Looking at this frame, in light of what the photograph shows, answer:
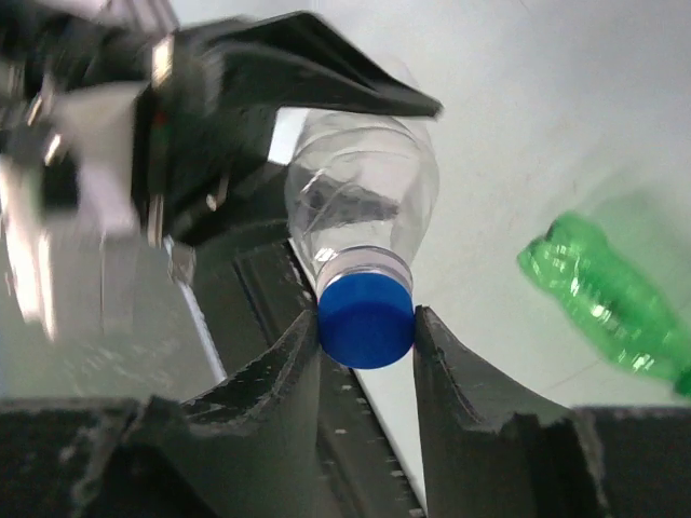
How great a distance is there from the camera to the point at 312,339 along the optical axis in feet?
0.387

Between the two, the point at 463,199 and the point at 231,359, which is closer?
the point at 463,199

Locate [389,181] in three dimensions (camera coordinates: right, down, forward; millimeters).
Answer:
(17, -29, 175)

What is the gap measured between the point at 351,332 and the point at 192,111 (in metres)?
0.094

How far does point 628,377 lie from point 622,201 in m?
0.135

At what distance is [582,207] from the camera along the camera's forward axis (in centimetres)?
36.4

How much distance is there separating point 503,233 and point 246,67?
0.286 meters

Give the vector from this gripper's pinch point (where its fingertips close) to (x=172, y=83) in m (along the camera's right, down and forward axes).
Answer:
(-0.063, -0.075, 0.003)

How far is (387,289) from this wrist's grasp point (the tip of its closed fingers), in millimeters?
21

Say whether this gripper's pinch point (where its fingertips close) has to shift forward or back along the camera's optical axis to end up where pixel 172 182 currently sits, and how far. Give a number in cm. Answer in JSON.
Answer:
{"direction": "forward", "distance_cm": 2.7}

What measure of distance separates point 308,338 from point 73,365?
55.8 cm

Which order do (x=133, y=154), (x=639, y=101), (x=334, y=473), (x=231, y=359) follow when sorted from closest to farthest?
(x=334, y=473) → (x=133, y=154) → (x=639, y=101) → (x=231, y=359)

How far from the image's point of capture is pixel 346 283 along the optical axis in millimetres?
134

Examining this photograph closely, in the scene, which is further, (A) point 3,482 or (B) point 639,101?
(B) point 639,101

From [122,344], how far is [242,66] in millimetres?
469

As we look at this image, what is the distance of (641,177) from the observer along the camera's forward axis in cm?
34.9

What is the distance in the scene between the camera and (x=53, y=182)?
11.6 centimetres

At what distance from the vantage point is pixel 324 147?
0.626 feet

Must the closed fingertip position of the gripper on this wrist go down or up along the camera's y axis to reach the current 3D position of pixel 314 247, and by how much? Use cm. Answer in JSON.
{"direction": "up", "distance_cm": 2.2}

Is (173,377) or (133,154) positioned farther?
(173,377)

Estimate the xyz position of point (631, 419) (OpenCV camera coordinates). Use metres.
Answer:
(0.021, 0.012, 0.032)

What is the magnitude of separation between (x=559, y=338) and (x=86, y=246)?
33.5 centimetres

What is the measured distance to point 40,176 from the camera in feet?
0.372

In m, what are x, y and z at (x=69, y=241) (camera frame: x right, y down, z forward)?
(-0.069, -0.004, 0.120)

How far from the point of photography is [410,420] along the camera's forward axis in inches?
1.55

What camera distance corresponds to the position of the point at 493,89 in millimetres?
413

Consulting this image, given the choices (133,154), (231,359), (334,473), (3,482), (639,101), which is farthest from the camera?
(231,359)
